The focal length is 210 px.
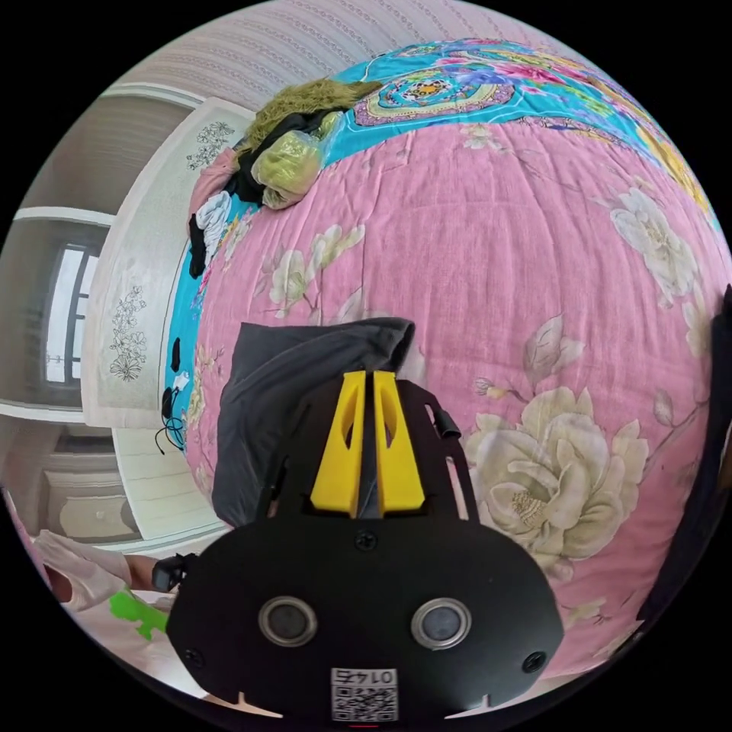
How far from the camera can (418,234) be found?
6.61 inches

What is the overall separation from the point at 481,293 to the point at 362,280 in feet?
0.37

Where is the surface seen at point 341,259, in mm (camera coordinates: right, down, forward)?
(-23, -126, 217)

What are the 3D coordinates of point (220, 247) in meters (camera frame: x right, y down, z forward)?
(-0.435, -0.387, 0.503)

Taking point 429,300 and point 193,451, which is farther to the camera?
point 193,451

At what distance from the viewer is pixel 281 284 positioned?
273 mm

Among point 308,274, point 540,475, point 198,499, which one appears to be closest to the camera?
point 540,475

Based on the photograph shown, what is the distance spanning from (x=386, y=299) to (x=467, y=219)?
0.10 m

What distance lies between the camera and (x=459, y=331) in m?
0.15

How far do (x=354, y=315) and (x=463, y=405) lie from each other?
132mm

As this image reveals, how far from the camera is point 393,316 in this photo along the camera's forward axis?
0.604 ft

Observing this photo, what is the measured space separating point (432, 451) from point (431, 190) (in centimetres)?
23.2

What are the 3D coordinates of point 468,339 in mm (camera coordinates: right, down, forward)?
(81, -26, 151)

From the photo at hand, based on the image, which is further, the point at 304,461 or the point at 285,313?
the point at 285,313

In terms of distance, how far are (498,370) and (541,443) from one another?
0.06 m

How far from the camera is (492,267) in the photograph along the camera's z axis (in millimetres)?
135

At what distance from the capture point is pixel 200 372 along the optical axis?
48.0cm

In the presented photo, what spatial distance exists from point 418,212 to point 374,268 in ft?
0.24

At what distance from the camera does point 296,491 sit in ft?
0.20

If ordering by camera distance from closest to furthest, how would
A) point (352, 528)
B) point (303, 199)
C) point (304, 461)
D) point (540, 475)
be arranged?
point (352, 528) < point (304, 461) < point (540, 475) < point (303, 199)

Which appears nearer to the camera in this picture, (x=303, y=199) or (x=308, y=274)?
(x=308, y=274)

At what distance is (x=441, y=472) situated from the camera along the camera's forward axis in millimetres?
65

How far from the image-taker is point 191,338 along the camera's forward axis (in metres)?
0.57
